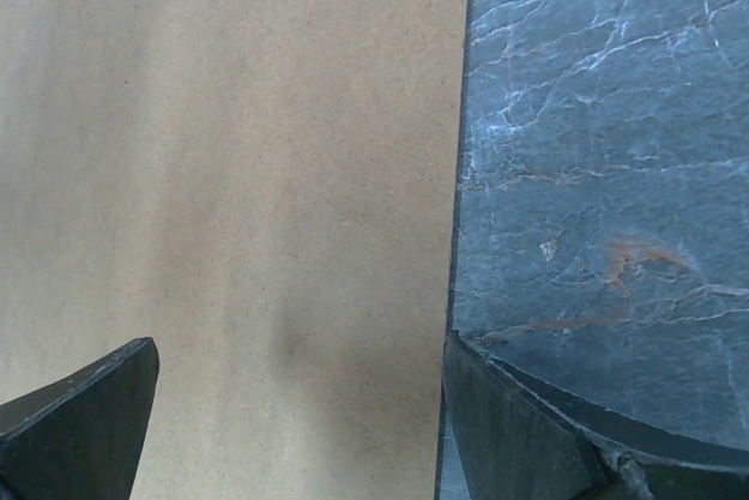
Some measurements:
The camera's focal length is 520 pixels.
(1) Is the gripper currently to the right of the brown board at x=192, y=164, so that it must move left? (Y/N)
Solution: Y
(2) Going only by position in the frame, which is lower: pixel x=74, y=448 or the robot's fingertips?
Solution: Pixel x=74, y=448 is lower in the frame.
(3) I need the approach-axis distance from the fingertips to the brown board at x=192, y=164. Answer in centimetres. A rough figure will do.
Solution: Close to 9 centimetres.
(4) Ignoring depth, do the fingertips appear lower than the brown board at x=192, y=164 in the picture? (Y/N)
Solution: Y.
